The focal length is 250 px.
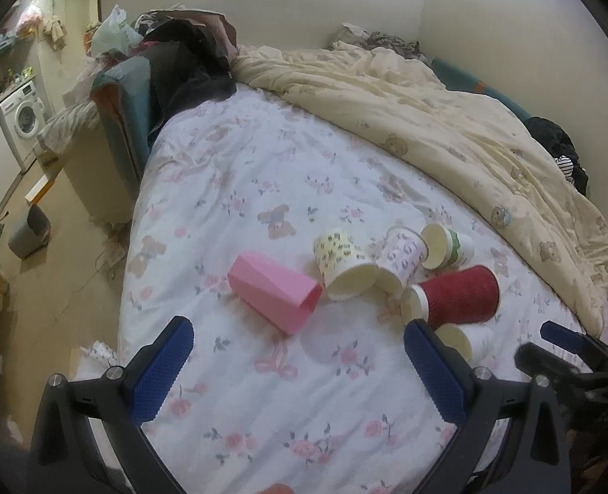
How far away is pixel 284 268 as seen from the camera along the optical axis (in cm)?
26.9

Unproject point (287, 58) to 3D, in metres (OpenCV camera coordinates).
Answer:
(-0.070, -0.861, 0.900)

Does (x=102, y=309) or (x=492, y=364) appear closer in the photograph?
(x=492, y=364)

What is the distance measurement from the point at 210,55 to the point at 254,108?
20.37 inches

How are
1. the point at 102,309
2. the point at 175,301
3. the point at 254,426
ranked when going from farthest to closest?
1. the point at 102,309
2. the point at 175,301
3. the point at 254,426

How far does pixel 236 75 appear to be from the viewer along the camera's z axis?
77.1cm

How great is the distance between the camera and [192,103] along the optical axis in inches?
22.65

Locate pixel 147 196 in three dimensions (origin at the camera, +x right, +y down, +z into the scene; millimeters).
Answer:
(-260, -86, 353)

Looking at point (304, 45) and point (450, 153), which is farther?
point (304, 45)

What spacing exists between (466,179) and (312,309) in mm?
424

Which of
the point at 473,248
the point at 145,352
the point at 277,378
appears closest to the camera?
the point at 145,352

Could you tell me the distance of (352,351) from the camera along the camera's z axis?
0.272 meters

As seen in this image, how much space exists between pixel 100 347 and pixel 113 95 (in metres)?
0.594

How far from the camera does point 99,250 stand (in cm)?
79.6

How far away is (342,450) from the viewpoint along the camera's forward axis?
192mm

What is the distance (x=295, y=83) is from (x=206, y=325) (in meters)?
0.681

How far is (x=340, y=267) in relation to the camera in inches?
10.69

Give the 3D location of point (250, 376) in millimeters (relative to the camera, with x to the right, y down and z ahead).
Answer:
(-55, 136, 233)

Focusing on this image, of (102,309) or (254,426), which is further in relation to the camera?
(102,309)

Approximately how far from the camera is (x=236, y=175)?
415 millimetres

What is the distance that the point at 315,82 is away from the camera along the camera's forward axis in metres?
0.603

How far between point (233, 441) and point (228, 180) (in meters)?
0.382

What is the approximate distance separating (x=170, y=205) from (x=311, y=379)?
1.035 feet
